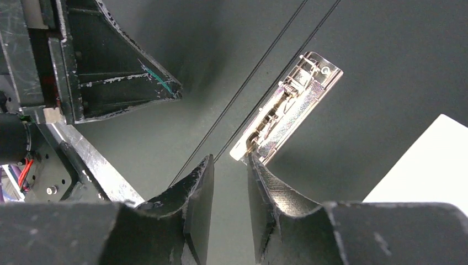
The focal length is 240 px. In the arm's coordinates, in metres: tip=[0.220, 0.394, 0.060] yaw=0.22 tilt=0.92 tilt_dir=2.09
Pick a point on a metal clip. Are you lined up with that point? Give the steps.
Metal clip: pixel (312, 77)
Where the gripper would land if lowered vertically: (253, 152)
Gap right in the image: about 0.047 m
Gap up in the image: about 0.057 m
Image right, in the arm's axes = (cos(yaw), sin(yaw)) = (cos(0.22), sin(0.22)) = (0.976, 0.218)
Image up, in the arm's axes = (-sin(yaw), cos(yaw)) = (-0.218, 0.976)
Move = gap right * image right + gap up * image up = 0.047 * (0.976, 0.218) + 0.057 * (-0.218, 0.976) = (0.033, 0.066) m
Goal = tip + move = (0.220, 0.394) + (0.033, 0.066) = (0.253, 0.460) m
Distance to move = sqrt(0.033^2 + 0.066^2) = 0.074 m
Lined up (within 0.02 m)? 0.074 >= 0.02, so no
